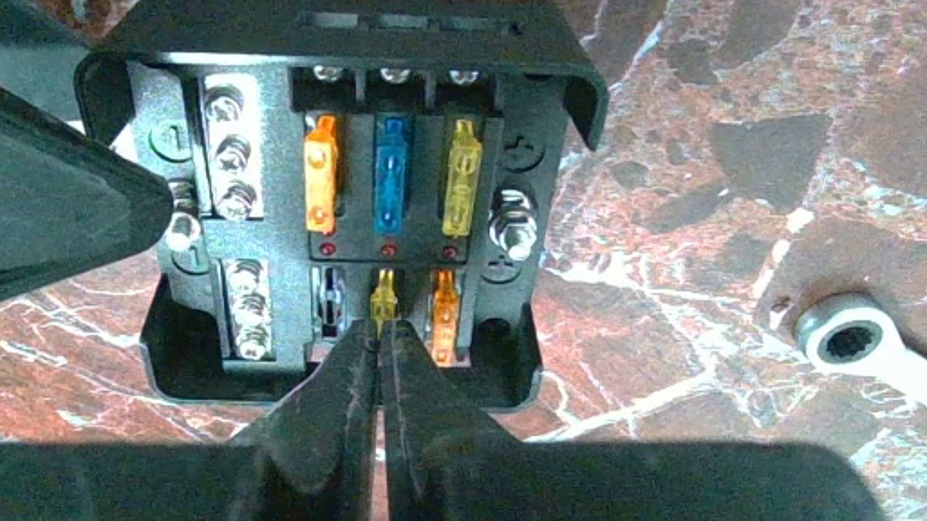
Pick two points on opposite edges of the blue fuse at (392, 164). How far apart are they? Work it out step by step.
Physical span: about 2.1 cm
Endpoints: (392, 118), (392, 232)
Apparent span = 232 - 118 = 114 px
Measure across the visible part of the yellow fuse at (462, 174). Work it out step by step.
Physical span: about 2.1 cm
Endpoints: (457, 235), (468, 120)
Apparent span = sqrt((468 - 457)^2 + (235 - 120)^2) = 116 px
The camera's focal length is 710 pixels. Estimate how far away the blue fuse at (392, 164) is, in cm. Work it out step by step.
Depth = focal length * physical span / apparent span = 710 * 2.1 / 114 = 13.1 cm
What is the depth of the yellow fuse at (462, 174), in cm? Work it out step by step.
Depth = focal length * physical span / apparent span = 710 * 2.1 / 116 = 12.9 cm
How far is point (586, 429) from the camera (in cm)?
21.6
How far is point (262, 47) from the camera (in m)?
0.112
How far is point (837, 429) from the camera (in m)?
0.214
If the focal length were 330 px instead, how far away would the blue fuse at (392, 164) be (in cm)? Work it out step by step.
Depth = focal length * physical span / apparent span = 330 * 2.1 / 114 = 6.1 cm
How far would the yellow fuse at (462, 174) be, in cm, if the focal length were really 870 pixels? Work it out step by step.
Depth = focal length * physical span / apparent span = 870 * 2.1 / 116 = 15.8 cm
